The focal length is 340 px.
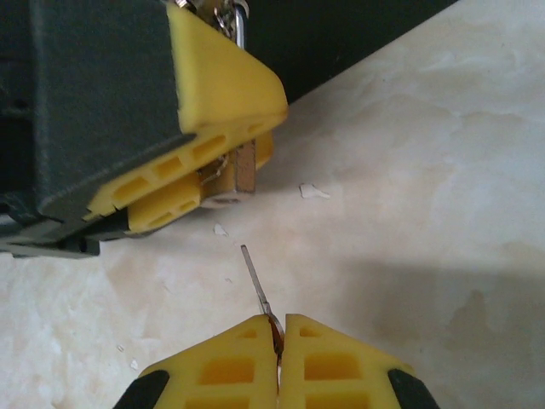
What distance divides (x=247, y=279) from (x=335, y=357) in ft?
0.268

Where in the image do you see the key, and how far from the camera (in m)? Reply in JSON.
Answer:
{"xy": [255, 281], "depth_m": 0.142}

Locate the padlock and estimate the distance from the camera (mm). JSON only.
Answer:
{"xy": [245, 169], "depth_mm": 106}

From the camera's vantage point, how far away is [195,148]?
3.57 inches

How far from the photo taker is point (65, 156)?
0.073m

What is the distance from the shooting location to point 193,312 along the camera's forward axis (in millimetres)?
159

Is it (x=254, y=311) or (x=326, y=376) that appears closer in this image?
(x=326, y=376)

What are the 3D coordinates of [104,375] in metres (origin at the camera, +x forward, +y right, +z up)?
(0.178, -0.091, -0.090)

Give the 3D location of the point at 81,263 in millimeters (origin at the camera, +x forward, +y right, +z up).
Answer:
(235, -135, -39)

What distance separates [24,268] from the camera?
0.285 metres

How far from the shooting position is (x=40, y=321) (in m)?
0.236

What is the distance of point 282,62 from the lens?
0.179m

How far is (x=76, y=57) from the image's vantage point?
77 millimetres

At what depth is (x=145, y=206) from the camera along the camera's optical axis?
119 mm

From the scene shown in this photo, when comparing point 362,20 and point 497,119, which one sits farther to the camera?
point 362,20

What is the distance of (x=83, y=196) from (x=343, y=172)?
99mm

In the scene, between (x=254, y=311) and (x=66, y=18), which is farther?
(x=254, y=311)

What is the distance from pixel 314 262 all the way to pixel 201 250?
0.066 metres

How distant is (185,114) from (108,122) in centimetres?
1.7
